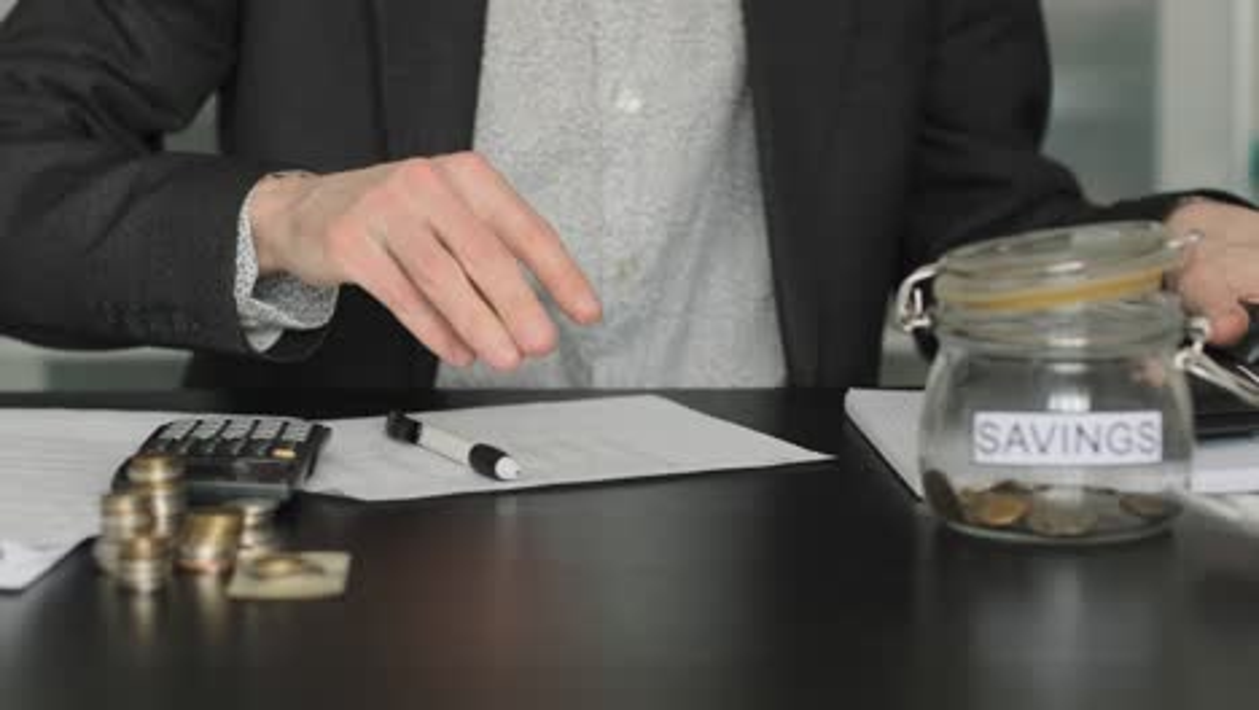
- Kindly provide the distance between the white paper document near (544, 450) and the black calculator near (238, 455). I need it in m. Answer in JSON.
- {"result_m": 0.18}
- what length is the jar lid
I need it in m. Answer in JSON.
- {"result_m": 0.10}
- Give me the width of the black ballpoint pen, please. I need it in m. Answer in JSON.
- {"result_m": 0.01}
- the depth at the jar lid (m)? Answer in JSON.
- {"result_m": 1.19}
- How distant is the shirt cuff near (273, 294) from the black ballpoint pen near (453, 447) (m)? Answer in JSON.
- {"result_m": 0.20}
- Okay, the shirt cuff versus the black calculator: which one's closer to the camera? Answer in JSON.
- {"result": "black calculator"}
